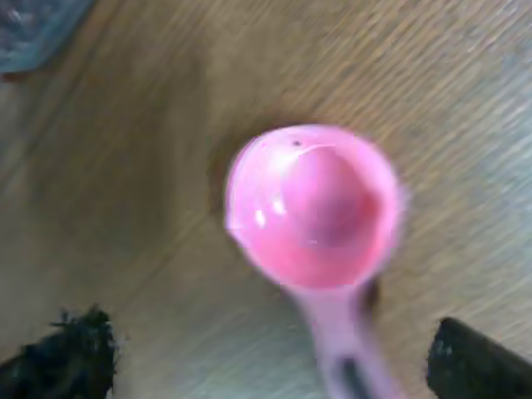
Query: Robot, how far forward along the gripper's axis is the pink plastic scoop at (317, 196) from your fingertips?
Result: Approx. 1.1 inches.
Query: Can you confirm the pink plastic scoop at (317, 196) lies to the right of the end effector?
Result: Yes
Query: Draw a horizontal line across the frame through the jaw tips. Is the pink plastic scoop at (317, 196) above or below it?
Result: Above.
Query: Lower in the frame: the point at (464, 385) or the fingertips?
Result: The point at (464, 385).
